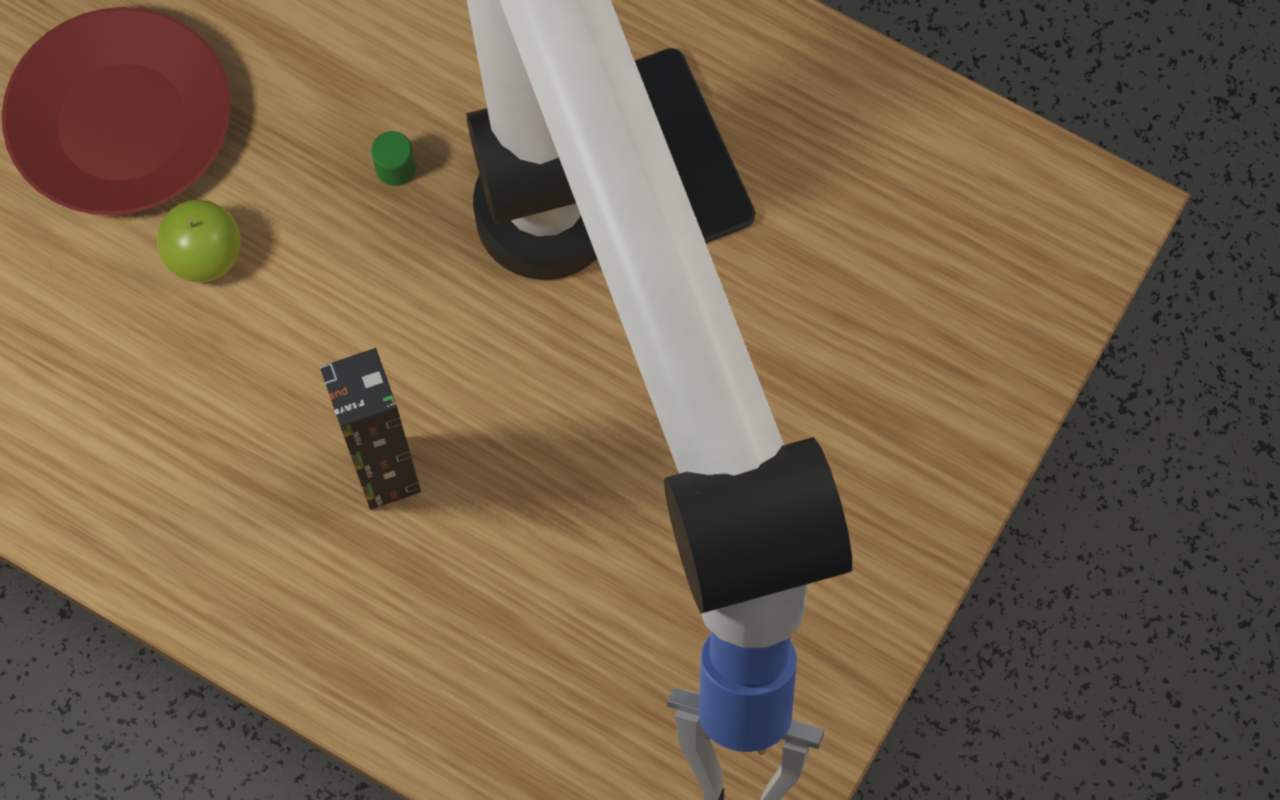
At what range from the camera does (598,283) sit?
1.866m

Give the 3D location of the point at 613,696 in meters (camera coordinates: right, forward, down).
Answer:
(-0.018, 1.768, 0.205)

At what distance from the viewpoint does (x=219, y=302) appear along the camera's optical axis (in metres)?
1.862

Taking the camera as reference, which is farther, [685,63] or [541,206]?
[685,63]

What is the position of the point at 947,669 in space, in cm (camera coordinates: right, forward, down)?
(28.8, 239.8, 25.2)

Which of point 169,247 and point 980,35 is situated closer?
point 169,247

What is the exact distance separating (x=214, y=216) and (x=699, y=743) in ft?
1.795

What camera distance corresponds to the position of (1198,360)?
2.496m

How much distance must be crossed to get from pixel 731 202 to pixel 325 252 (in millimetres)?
300

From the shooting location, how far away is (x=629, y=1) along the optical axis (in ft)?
6.364

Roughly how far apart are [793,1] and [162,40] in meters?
0.475

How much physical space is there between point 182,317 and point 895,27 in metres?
1.011

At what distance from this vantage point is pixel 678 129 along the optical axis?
74.67 inches

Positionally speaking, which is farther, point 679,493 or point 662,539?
point 662,539

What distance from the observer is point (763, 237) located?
1.878 meters

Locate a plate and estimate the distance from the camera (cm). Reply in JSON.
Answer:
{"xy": [116, 111], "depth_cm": 190.6}

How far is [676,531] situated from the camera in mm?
1435

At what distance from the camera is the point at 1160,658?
2.401 metres
